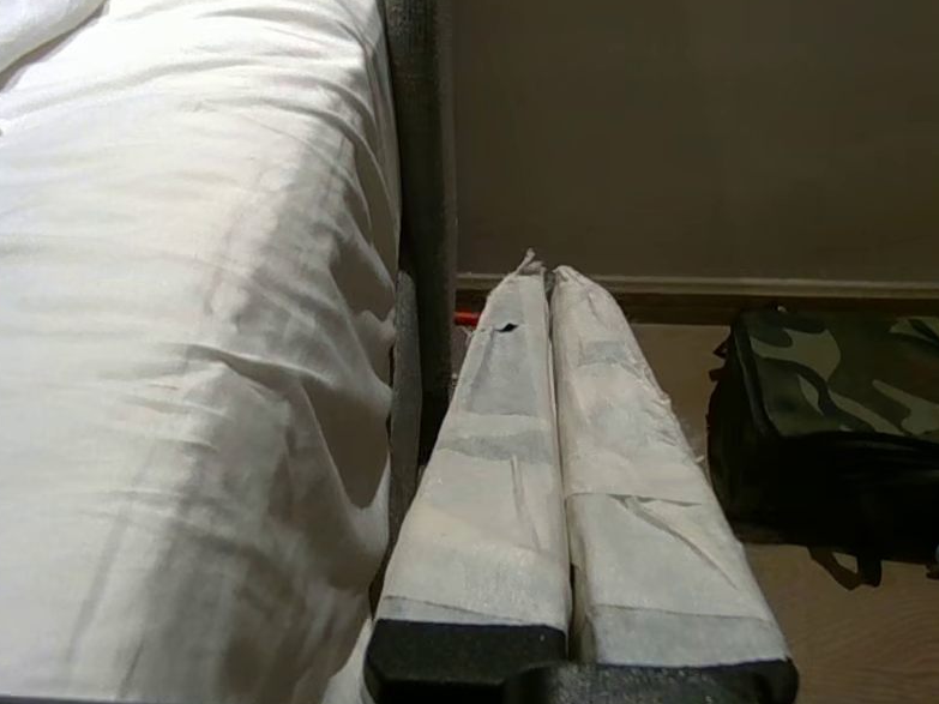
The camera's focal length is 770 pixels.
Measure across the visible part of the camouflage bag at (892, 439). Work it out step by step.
True span ~ 26.2 cm
Edges: (886, 560), (900, 316)
Apparent span = sqrt((900 - 886)**2 + (560 - 316)**2) = 244 px
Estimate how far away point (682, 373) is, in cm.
103.1
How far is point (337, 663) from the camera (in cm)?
39.3
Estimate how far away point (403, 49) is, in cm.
57.5
